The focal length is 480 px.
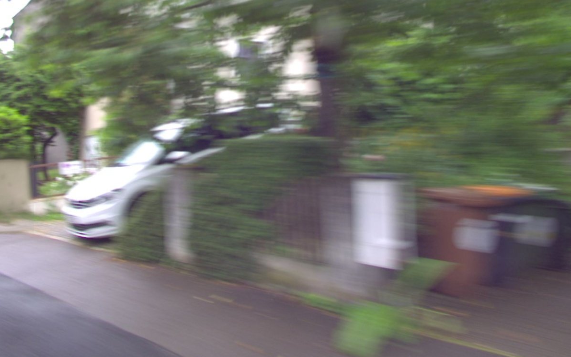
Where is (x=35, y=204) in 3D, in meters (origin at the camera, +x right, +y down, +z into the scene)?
(-5.18, 0.53, 9.53)

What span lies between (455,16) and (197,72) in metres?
2.53

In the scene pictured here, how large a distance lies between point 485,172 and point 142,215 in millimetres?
4720

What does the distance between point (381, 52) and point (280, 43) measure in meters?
1.16

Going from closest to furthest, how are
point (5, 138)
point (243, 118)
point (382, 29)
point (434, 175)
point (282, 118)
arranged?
point (382, 29), point (434, 175), point (243, 118), point (282, 118), point (5, 138)

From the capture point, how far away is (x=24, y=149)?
36.7 ft

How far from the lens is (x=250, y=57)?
3.99 meters

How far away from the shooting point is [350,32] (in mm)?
3760

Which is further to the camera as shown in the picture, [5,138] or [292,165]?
[5,138]

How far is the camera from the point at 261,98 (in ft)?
22.4

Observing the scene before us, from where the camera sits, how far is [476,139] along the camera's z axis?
7300 mm

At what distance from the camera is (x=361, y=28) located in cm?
369

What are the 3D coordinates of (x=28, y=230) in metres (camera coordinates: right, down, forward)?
(-4.92, 0.96, 8.83)

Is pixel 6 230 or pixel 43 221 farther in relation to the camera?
pixel 43 221

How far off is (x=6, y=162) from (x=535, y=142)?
1084 centimetres

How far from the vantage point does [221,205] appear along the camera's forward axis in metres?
4.78

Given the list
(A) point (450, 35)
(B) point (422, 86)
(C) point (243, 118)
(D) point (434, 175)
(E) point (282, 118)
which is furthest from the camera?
(B) point (422, 86)

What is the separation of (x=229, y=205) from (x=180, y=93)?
2.20 m

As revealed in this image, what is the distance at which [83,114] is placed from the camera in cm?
1835

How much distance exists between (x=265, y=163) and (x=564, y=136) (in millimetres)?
4817

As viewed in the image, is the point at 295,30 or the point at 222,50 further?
the point at 222,50

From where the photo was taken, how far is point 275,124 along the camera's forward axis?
7684 mm

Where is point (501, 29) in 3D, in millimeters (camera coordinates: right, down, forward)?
(1286, -869, 2935)
